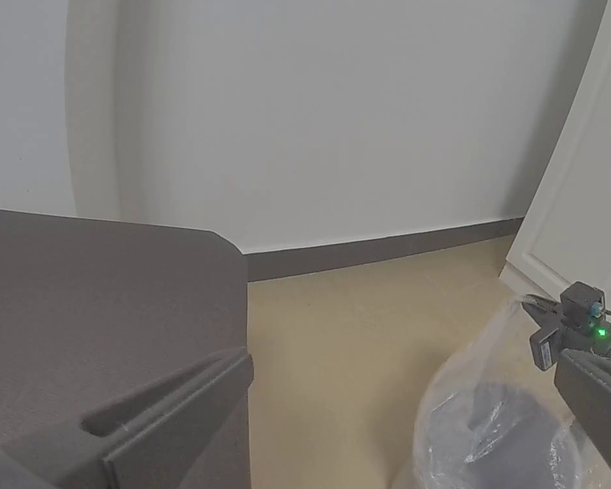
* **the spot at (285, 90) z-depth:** 64.4 centimetres
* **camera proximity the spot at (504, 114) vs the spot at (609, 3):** The spot at (609, 3)
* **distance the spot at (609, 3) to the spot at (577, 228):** 63.9 centimetres
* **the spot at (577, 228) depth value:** 72.1 centimetres
